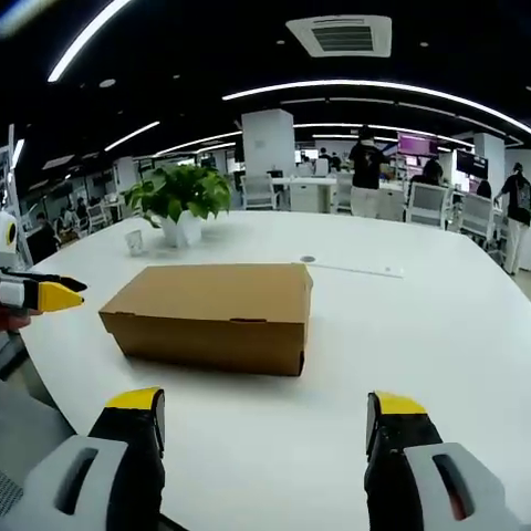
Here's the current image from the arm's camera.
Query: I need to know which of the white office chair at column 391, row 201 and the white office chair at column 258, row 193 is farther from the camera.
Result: white office chair at column 258, row 193
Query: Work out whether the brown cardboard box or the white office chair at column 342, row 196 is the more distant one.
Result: white office chair
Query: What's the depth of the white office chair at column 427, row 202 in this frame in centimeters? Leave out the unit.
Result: 206.4
